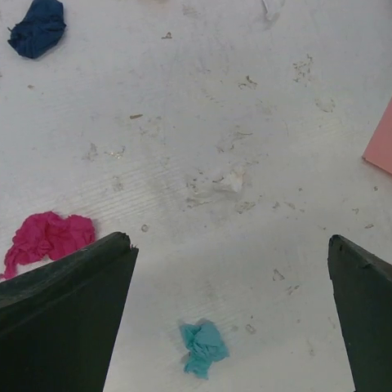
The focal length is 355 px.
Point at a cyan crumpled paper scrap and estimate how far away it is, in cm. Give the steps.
Location: (204, 347)
Edge pixels: (188, 350), (226, 346)
Apparent size = √((226 − 188)² + (350 − 346)²) = 38 px
Real size ≈ 3.6 cm
Distance = focal length × real size ÷ apparent size = 355 × 3.6 ÷ 38 = 33.6 cm
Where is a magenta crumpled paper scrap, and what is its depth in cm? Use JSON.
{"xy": [47, 237], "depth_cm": 30.8}
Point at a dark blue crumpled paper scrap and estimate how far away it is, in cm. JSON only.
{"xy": [38, 27], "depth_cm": 31.7}
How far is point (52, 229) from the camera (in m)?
0.311
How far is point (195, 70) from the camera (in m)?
0.368
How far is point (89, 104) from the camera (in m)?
0.337
